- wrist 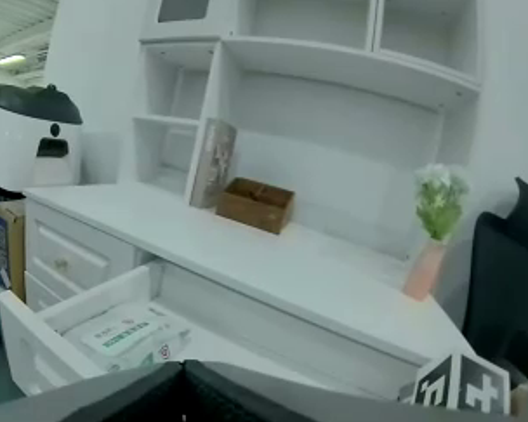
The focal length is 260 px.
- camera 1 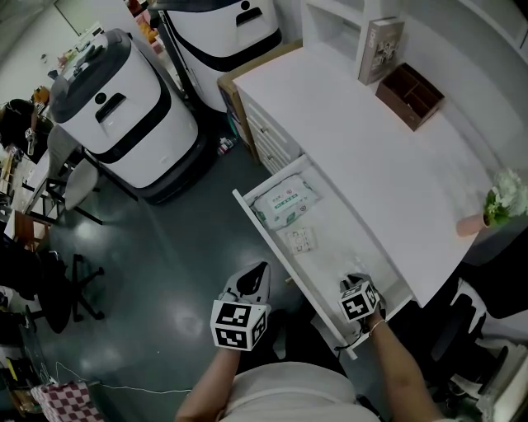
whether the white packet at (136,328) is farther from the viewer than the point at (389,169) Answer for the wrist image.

No.

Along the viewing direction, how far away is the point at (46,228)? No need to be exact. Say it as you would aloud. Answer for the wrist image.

Forty-seven centimetres.

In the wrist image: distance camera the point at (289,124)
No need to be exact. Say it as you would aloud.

Ninety-three centimetres.

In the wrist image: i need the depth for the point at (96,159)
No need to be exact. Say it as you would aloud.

One hundred eleven centimetres.

